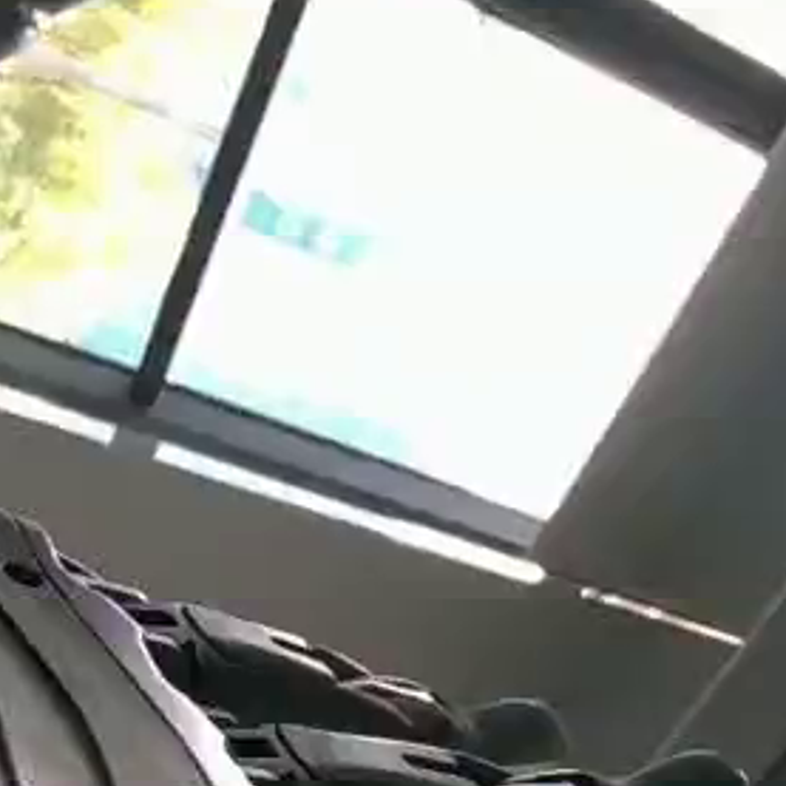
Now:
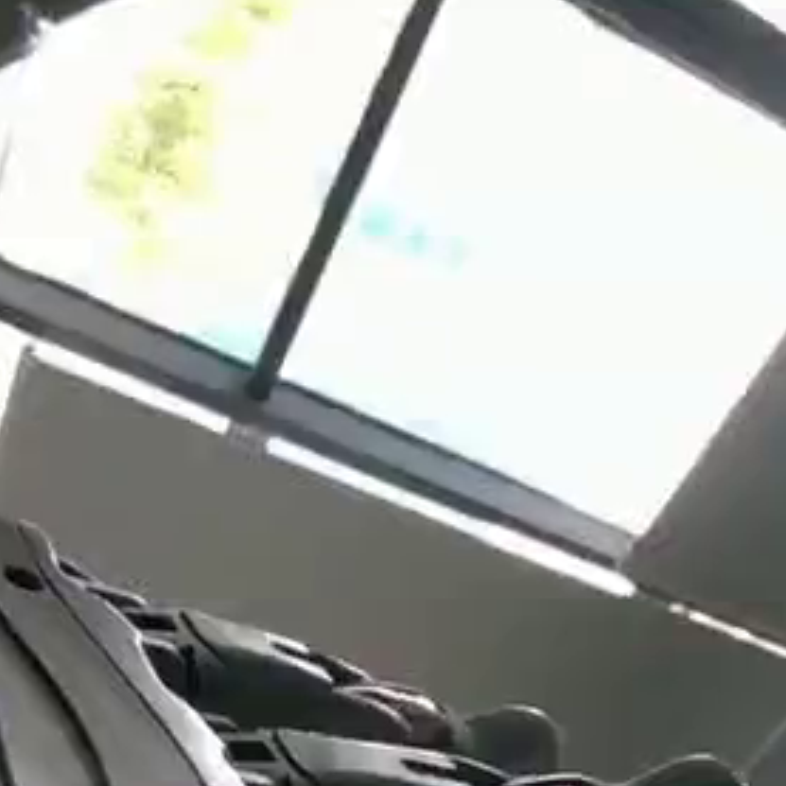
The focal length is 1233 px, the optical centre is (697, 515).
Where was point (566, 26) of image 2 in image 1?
[445, 12]
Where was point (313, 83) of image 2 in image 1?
[182, 76]
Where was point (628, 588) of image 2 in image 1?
[538, 575]
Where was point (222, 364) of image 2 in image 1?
[104, 370]
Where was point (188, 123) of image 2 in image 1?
[59, 121]
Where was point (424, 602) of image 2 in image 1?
[330, 602]
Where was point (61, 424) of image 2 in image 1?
out of view
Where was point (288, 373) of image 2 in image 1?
[175, 376]
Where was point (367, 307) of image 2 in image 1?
[253, 305]
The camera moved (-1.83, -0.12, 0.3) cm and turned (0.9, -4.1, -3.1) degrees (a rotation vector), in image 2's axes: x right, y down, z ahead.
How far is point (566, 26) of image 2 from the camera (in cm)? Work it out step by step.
Same point in image 1: (445, 12)
Lens distortion: small
Corrected for the turn = (445, 12) rotated by (-0.9, 4.1, 3.1) degrees = (563, 30)
Shift in y = 30 - 26 = 4 px, too small to triangulate
Estimated depth ≈ 299.6 cm
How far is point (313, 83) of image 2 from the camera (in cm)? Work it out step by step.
Same point in image 1: (182, 76)
Lens distortion: small
Corrected for the turn = (182, 76) rotated by (-0.9, 4.1, 3.1) degrees = (308, 85)
Shift in x = 308 - 313 = -5 px, too small to triangulate
Estimated depth ≈ 303.4 cm
